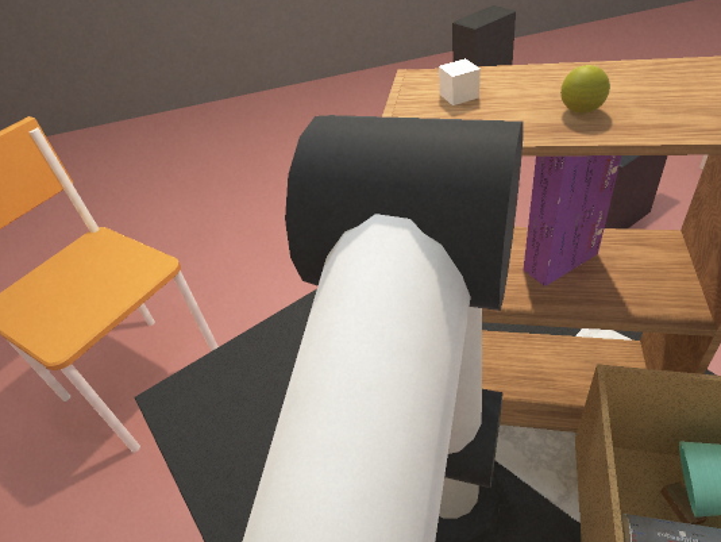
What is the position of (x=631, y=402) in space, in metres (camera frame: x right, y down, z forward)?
(0.322, 0.156, 0.626)

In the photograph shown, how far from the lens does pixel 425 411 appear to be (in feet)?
0.682

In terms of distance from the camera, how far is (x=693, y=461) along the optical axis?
0.579 m

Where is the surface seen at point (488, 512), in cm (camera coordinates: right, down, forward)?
(15.3, 29.1, 63.2)

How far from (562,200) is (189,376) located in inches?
25.72

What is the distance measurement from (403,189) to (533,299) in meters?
0.417

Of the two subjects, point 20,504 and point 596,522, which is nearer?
point 596,522

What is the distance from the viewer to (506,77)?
1.775 ft

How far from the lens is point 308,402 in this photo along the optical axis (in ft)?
0.686

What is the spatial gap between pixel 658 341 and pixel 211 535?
0.656 m

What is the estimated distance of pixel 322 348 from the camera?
0.220 metres

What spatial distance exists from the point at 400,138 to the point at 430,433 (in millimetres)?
133

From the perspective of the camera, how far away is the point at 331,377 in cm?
20.8

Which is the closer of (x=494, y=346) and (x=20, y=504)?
(x=494, y=346)

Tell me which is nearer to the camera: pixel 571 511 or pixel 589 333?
pixel 571 511

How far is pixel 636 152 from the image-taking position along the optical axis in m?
0.429

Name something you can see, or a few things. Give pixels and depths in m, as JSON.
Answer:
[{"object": "box", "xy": [567, 212], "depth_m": 0.557}, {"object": "block", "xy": [681, 503], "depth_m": 0.623}, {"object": "ball", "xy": [585, 89], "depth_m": 0.443}]

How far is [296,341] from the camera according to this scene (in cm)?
91.3
